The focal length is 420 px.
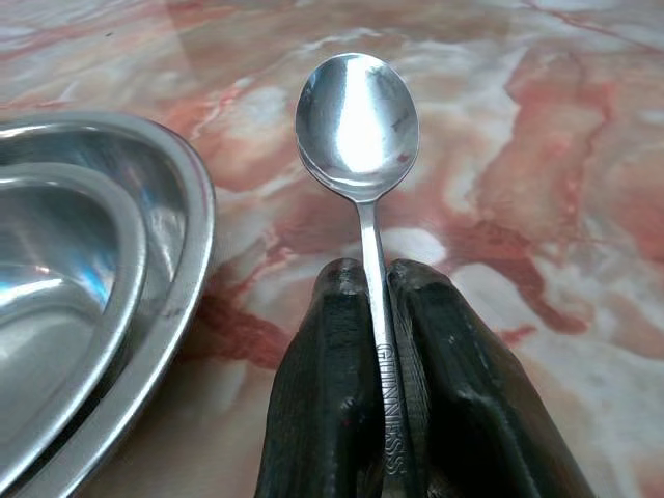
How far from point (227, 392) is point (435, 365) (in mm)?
84

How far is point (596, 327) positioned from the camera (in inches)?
4.97

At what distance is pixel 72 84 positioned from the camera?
30.9cm

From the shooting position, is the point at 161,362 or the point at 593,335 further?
the point at 593,335

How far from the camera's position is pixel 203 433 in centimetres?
12.0

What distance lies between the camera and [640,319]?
12.6cm

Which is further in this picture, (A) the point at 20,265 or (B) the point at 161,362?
(A) the point at 20,265

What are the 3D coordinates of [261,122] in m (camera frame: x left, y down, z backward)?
(0.039, -0.067, -0.234)

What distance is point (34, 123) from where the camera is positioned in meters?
0.167

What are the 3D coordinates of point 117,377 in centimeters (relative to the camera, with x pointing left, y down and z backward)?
(4.8, 3.0, -9.3)

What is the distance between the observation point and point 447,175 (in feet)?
0.598

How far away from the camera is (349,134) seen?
0.139 m

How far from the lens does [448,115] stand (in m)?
0.214

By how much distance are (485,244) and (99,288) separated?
0.139 m

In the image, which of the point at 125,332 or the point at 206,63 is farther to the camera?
the point at 206,63

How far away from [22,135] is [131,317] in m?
0.111

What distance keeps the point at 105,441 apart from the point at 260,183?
13.6 cm
